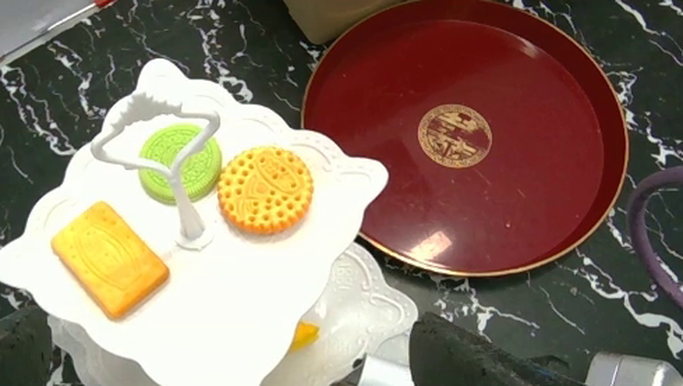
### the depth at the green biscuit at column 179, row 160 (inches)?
9.7 in

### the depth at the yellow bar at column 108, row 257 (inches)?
10.9 in

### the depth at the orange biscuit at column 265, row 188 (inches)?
11.7 in

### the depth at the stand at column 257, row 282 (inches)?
11.2 in

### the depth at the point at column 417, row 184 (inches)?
23.6 in

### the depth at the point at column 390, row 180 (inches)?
23.6 in

